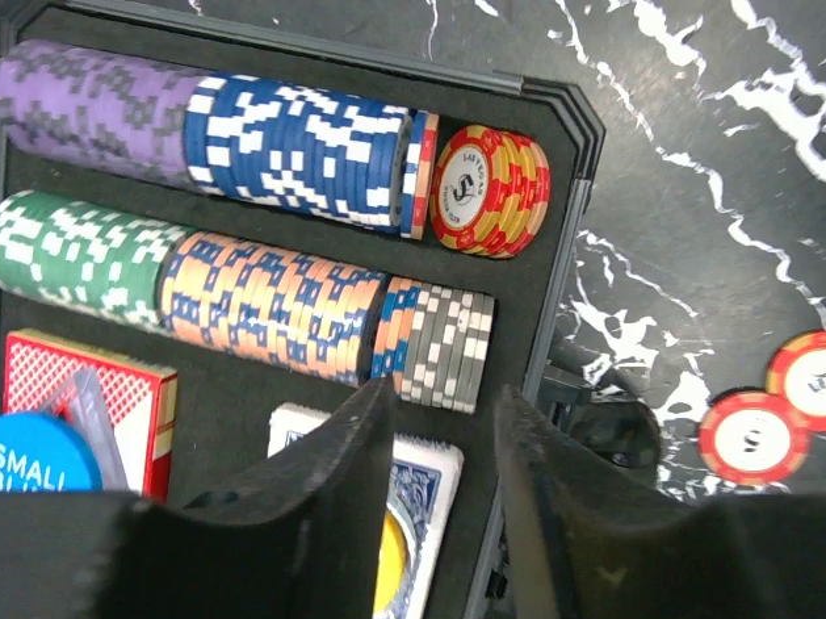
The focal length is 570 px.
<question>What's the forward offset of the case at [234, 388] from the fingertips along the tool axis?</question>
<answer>Roughly 2.9 cm ahead of the tips.</answer>
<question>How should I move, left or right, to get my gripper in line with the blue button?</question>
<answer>Left, as far as I can tell.</answer>
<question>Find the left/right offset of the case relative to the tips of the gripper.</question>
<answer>Looks like 7.5 cm to the left.</answer>
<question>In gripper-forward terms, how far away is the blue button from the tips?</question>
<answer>0.6 cm or so.</answer>
